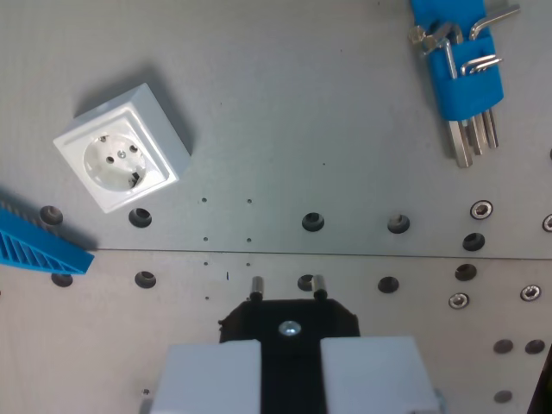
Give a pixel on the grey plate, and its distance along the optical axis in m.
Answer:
(293, 129), 0.391 m

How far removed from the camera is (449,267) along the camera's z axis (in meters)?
0.447

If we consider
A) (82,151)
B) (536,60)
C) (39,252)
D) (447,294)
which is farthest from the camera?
(447,294)

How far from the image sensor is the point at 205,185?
1.346ft

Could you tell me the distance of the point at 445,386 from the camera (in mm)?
510

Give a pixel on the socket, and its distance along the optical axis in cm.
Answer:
(123, 159), 36.6 cm

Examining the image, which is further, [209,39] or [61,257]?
[61,257]

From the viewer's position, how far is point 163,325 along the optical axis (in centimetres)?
47.3

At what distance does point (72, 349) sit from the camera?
487 mm

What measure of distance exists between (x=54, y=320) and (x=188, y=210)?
16.8 cm

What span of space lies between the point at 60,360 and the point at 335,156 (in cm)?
31.8

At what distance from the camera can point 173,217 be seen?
16.66 inches

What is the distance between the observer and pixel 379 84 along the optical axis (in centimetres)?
37.6

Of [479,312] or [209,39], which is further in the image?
[479,312]

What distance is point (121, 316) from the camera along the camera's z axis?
469 millimetres

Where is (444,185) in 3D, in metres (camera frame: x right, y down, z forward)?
(0.132, -0.020, 0.411)

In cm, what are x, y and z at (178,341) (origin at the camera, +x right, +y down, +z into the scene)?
(-8.8, 12.1, 48.2)

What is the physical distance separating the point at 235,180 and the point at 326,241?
0.303 ft

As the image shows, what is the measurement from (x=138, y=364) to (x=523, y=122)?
38.9 centimetres
